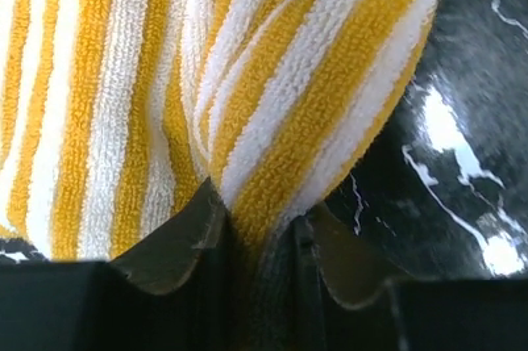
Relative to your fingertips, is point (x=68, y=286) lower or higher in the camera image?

lower

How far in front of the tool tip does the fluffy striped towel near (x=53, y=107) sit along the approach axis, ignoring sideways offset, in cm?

1.4 cm

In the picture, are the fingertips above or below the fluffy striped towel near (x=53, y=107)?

below

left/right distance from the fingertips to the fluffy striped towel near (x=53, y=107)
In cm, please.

5.9 cm to the left

